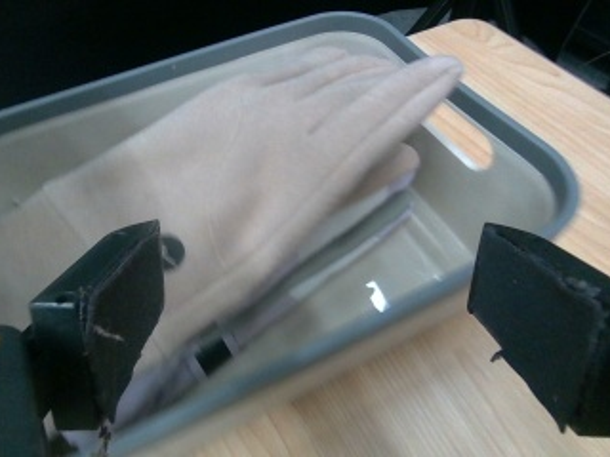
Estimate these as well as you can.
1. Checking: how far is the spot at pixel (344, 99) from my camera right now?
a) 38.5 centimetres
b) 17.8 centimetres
b
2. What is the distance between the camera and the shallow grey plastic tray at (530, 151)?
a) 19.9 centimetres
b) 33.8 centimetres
a
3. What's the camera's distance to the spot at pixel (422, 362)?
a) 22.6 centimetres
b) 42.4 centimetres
a
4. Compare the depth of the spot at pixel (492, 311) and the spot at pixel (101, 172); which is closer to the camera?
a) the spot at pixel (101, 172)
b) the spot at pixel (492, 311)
b
